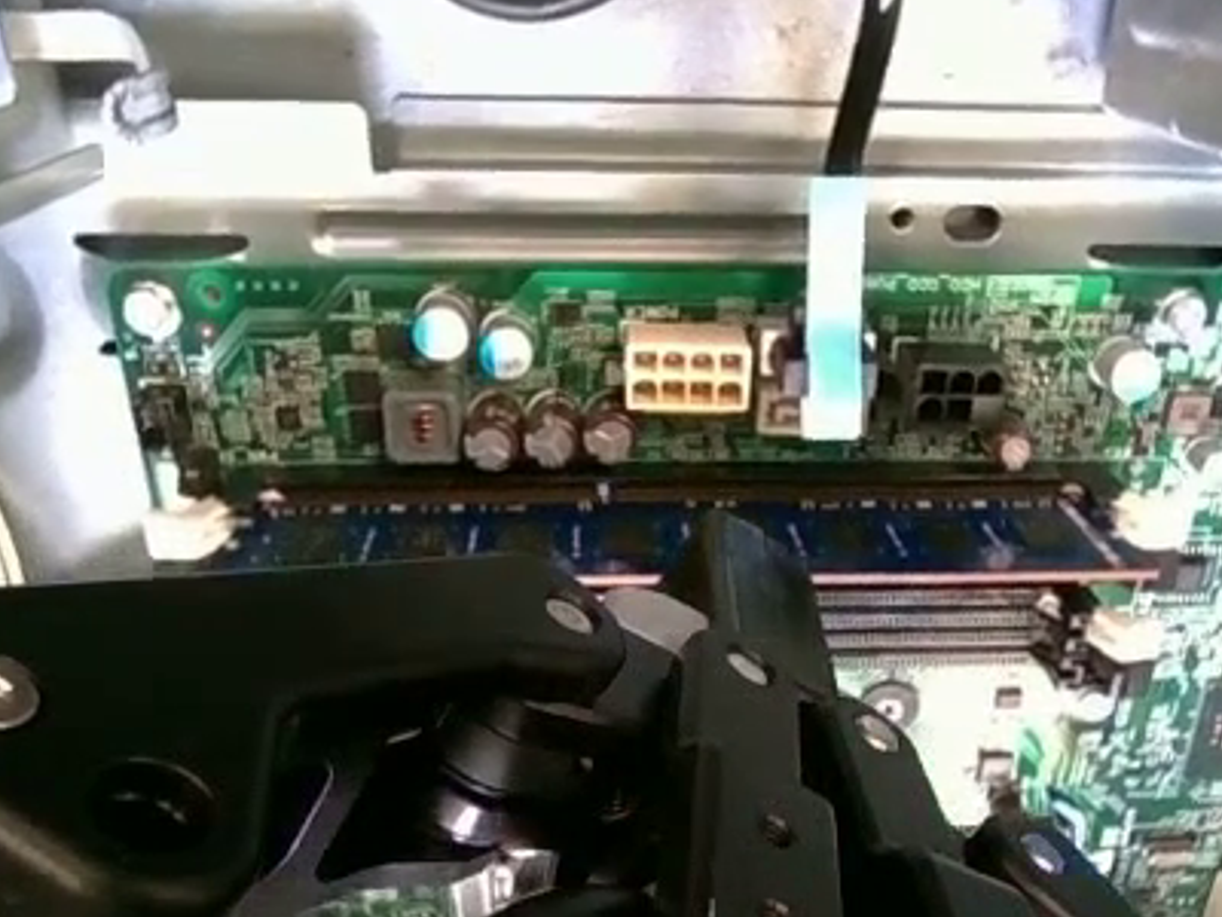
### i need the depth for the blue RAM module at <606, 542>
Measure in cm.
Approximately 17.5 cm

